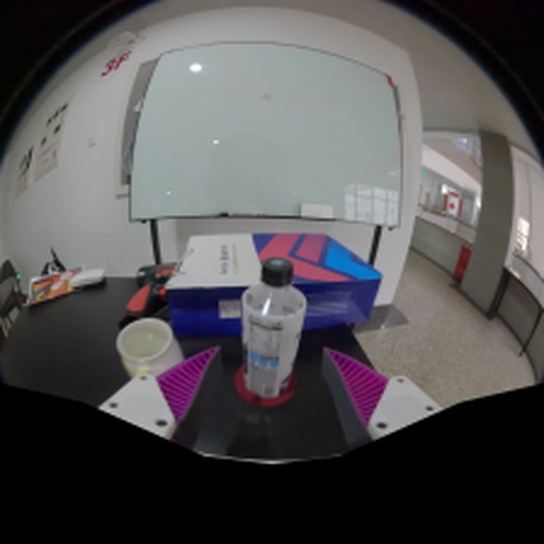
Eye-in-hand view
What's the depth to the surface at (329, 231) (feet)?

About 4.3 feet.

Is the surface at (431, 324) nearer the camera than the surface at (338, 108), or is it the reverse?

Pretty sure it's the surface at (338, 108).

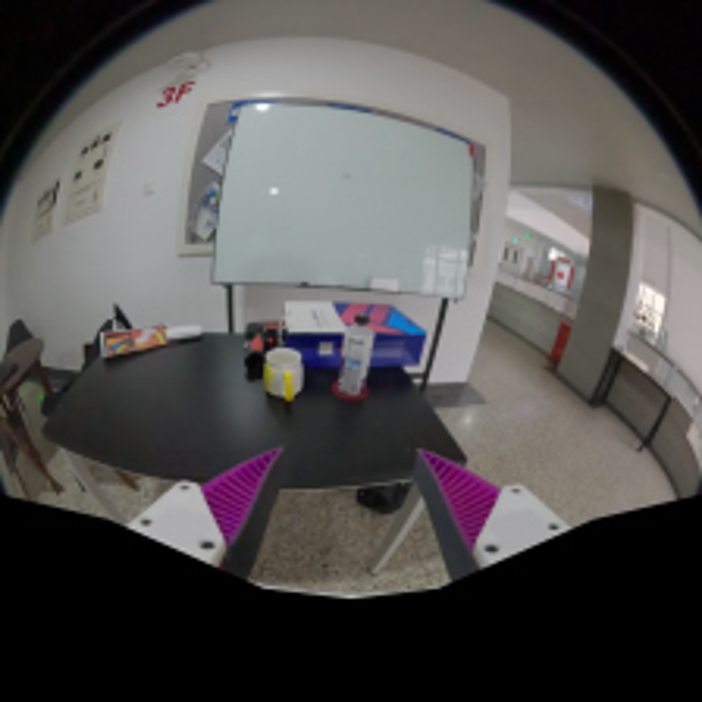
What's the depth to the surface at (390, 239) (feet)?

About 3.8 feet.

Is the surface at (430, 330) nearer the camera than the surface at (199, 455), or is it the reverse?

Pretty sure it's the surface at (199, 455).

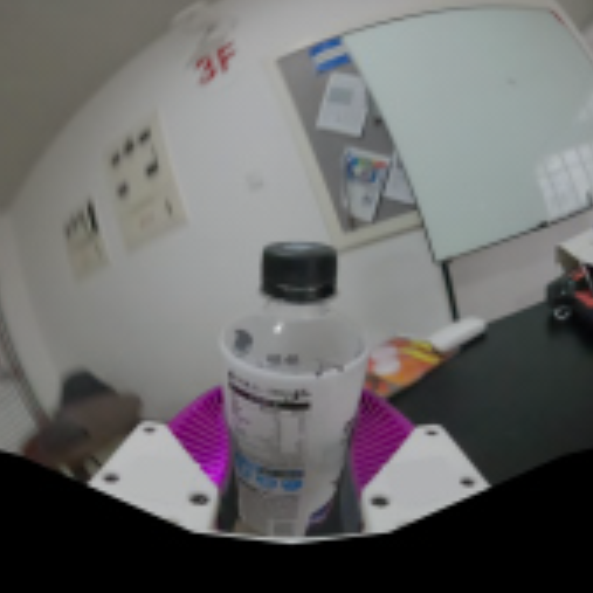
What's the depth to the surface at (145, 335) (feet)?

About 6.3 feet.

Is the surface at (142, 366) nearer the camera than the surface at (271, 342), or is it the reverse?

Pretty sure it's the surface at (271, 342).

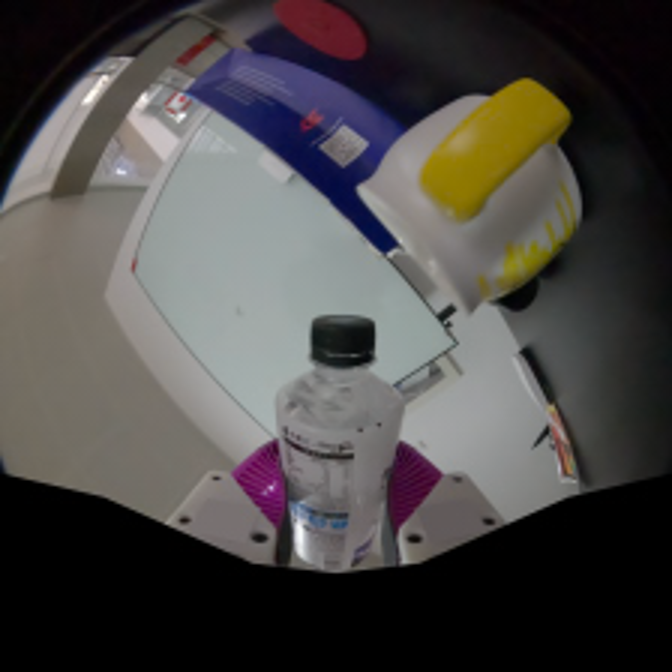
What's the depth to the surface at (268, 289) (feet)?

About 2.7 feet.

Is the surface at (136, 346) nearer the camera than the surface at (454, 397), or is it the reverse?

Pretty sure it's the surface at (454, 397).

